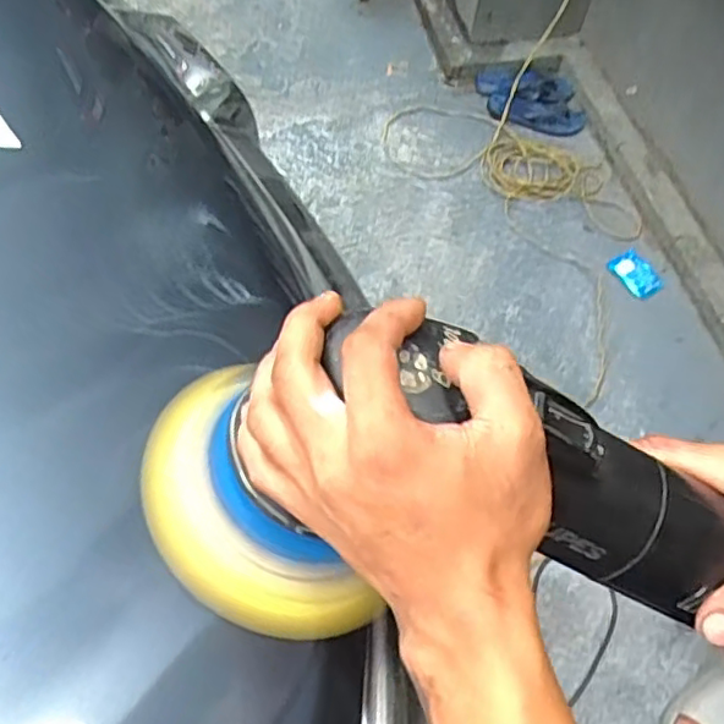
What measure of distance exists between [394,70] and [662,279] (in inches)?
31.49

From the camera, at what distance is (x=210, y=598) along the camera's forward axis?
13.68 inches

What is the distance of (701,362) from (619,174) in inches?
18.74

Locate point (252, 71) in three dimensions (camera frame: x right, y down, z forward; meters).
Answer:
(-0.267, -0.708, 1.758)

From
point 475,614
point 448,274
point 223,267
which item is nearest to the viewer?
point 475,614

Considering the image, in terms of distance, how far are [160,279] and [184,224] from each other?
0.191 ft

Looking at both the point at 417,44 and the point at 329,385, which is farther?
the point at 417,44

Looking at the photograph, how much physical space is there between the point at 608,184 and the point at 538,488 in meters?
1.49

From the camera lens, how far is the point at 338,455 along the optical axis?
0.28 metres

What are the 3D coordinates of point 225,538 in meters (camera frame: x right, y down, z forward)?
(-0.066, 0.085, 0.349)

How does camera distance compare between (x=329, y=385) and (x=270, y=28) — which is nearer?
(x=329, y=385)

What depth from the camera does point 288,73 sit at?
1.74 metres

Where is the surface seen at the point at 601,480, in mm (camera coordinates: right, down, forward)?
(105, 52, 317)

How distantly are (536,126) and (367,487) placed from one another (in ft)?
5.16

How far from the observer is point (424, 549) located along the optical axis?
0.881ft

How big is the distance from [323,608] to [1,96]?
830 millimetres

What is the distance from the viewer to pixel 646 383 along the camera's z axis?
1.41 meters

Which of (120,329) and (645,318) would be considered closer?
(120,329)

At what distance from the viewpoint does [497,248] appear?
5.100 ft

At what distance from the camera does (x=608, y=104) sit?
1693 millimetres

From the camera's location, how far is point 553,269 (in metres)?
1.52

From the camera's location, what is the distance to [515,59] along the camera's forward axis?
171.2 centimetres

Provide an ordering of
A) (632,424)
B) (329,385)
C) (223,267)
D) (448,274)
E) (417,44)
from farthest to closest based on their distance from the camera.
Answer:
1. (417,44)
2. (448,274)
3. (632,424)
4. (223,267)
5. (329,385)
